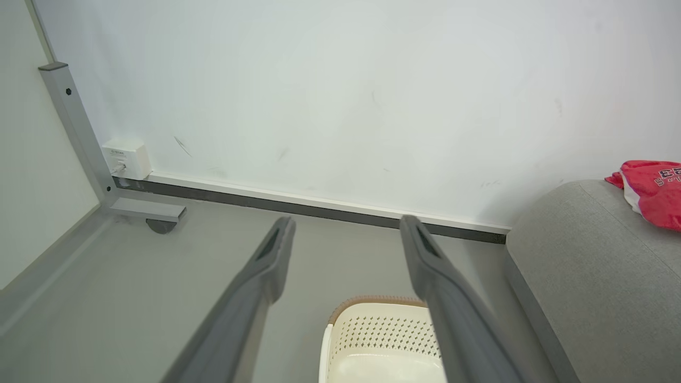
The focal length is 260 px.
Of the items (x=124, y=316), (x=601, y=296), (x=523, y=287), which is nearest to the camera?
(x=601, y=296)

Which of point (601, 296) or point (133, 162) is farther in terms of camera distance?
point (133, 162)

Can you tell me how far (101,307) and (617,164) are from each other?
49.84 inches

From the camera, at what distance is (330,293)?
609 millimetres

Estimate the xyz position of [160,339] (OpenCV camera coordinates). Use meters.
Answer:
(-0.337, 0.255, 0.472)

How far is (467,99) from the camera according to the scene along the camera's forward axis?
0.58 meters

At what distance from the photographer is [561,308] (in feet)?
1.61

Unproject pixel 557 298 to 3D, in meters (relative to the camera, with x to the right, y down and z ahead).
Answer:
(0.431, 0.190, 0.503)

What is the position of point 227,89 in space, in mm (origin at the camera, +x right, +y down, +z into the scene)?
(-261, -260, 590)

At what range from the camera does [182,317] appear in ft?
1.68

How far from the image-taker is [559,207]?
0.54 metres

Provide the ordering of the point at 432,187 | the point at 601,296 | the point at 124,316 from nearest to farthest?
the point at 601,296 → the point at 124,316 → the point at 432,187

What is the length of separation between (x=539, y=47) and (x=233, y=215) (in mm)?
836

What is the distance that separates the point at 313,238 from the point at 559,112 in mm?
685

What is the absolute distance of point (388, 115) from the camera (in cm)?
61.3

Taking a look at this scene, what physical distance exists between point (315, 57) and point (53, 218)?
24.39 inches

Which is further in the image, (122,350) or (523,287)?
(523,287)

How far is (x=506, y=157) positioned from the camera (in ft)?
2.19

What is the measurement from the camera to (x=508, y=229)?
803 millimetres

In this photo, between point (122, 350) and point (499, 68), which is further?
point (499, 68)

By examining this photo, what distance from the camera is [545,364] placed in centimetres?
54.2

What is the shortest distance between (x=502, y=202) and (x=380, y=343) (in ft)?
1.79

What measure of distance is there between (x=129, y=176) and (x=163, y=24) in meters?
0.40
